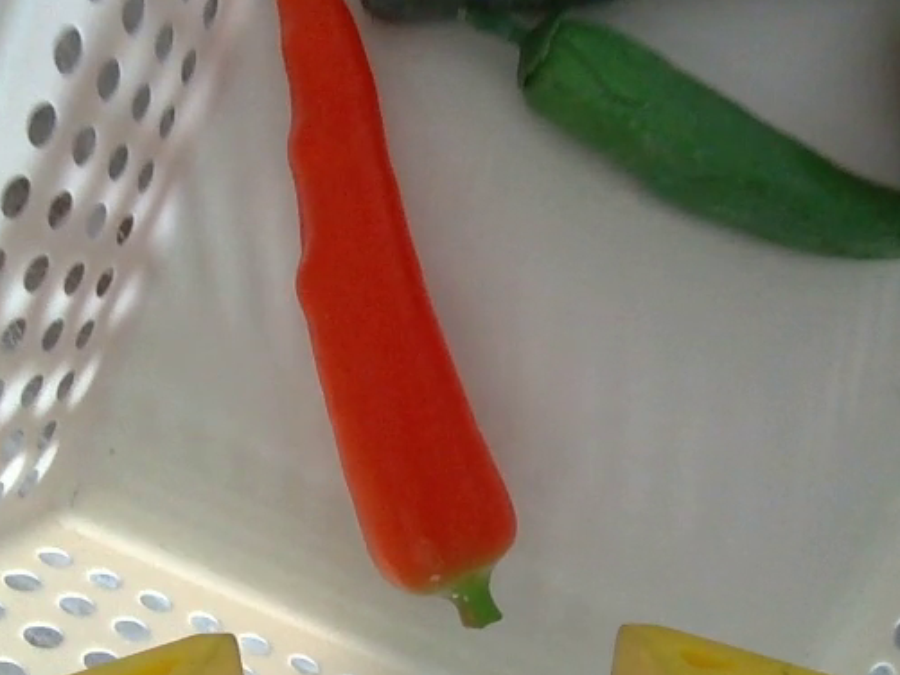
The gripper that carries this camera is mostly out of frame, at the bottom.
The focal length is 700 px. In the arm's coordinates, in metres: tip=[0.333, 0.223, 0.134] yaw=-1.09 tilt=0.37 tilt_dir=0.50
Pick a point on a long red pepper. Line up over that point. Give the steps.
Long red pepper: at (383, 361)
Spot straight below the gripper: (429, 518)
Offset right in the image ≈ -0.011 m
Offset up in the image ≈ 0.040 m
Image right, in the arm's axes = (cos(yaw), sin(yaw)) = (cos(-1.09), sin(-1.09)) = (0.462, -0.887)
Image up, in the arm's axes = (-sin(yaw), cos(yaw)) = (0.887, 0.462)
Move = offset right × image right + offset up × image up = -0.011 × (0.462, -0.887) + 0.040 × (0.887, 0.462) = (0.030, 0.028) m
Target = tip + move = (0.333, 0.223) + (0.030, 0.028) = (0.363, 0.251) m
Length of the move = √(0.030² + 0.028²) = 0.041 m
Lined up to begin with (within 0.02 m)? 0.041 ≥ 0.02, so no
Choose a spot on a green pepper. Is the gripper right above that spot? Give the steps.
Green pepper: at (706, 155)
Spot straight below the gripper: (429, 518)
Offset right in the image ≈ 0.071 m
Offset up in the image ≈ 0.089 m
Image right, in the arm's axes = (cos(yaw), sin(yaw)) = (cos(-1.09), sin(-1.09)) = (0.462, -0.887)
Image up, in the arm's axes = (-sin(yaw), cos(yaw)) = (0.887, 0.462)
Move = offset right × image right + offset up × image up = 0.071 × (0.462, -0.887) + 0.089 × (0.887, 0.462) = (0.112, -0.022) m
Target = tip + move = (0.333, 0.223) + (0.112, -0.022) = (0.445, 0.201) m
Length of the move = √(0.112² + (-0.022)²) = 0.114 m
Lined up (within 0.02 m)? 0.114 ≥ 0.02, so no
